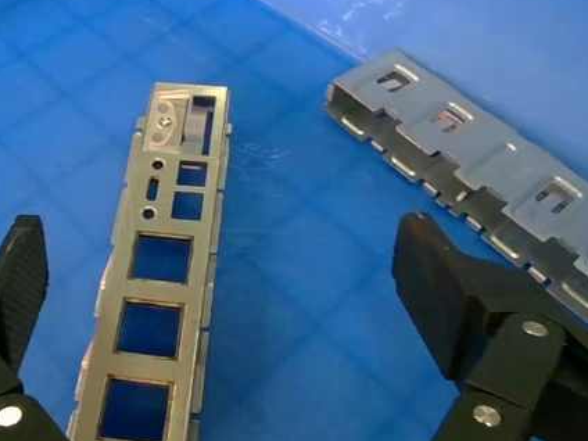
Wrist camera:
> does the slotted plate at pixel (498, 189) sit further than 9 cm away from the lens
Yes.
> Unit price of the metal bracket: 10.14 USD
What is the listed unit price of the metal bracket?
10.14 USD
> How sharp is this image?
It is a little soft and grainy, but the main shapes are still clear.
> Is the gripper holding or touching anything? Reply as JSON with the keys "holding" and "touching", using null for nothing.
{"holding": null, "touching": null}
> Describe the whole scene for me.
Two long metal parts with cutouts lie on a blue surface marked with faint grid lines. One is on the left with a row of square openings, and the other runs diagonally on the right. Black gripper fingers reach in from the left and right edges.
